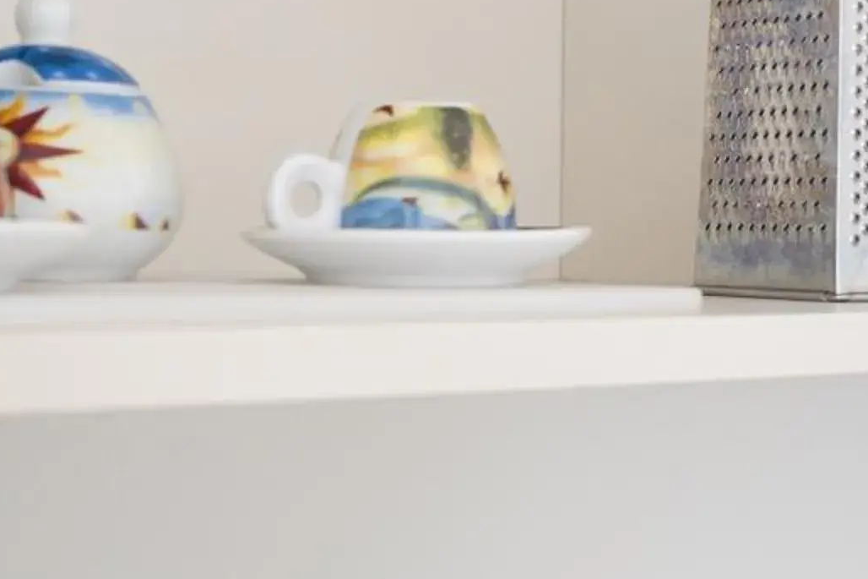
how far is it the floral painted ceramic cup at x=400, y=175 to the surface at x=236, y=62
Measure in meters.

0.336

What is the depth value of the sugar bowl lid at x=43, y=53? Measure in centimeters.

122.9

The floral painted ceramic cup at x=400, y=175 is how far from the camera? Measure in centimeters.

124.6

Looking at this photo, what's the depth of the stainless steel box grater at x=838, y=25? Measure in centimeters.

140.4

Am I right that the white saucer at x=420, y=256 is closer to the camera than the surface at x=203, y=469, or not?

yes

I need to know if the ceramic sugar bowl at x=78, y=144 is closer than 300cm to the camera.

yes

